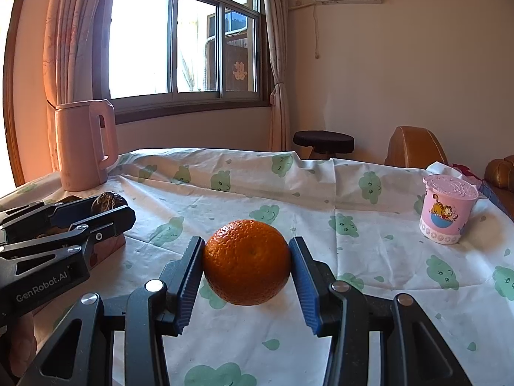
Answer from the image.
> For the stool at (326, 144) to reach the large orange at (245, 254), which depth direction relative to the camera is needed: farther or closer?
closer
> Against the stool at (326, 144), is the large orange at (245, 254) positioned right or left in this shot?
left
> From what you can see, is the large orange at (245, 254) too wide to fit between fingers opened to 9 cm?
No
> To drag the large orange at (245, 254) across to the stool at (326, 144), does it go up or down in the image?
up
